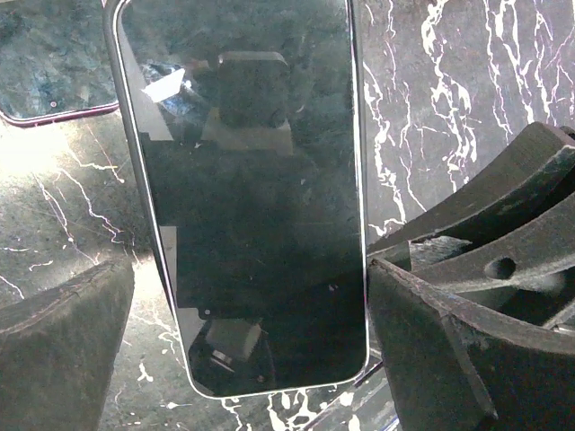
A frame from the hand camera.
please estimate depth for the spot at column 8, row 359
roughly 2.7 in
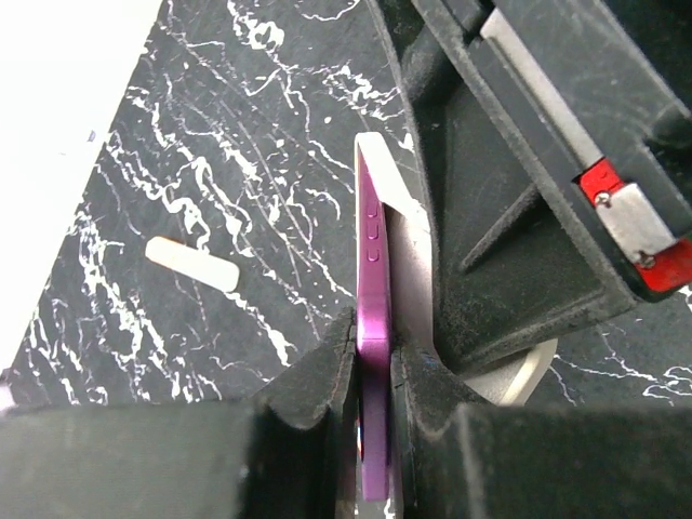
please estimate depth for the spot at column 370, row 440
roughly 4.4 in
